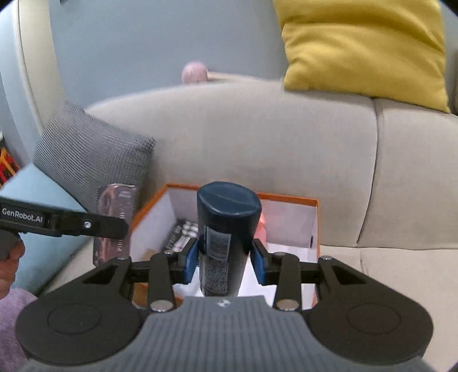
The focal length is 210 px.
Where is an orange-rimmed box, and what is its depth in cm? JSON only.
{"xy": [291, 217], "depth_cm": 37.8}
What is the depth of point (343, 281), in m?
0.072
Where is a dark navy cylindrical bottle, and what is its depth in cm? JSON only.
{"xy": [228, 208], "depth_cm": 10.6}
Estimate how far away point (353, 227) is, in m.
0.422
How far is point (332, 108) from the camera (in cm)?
35.5
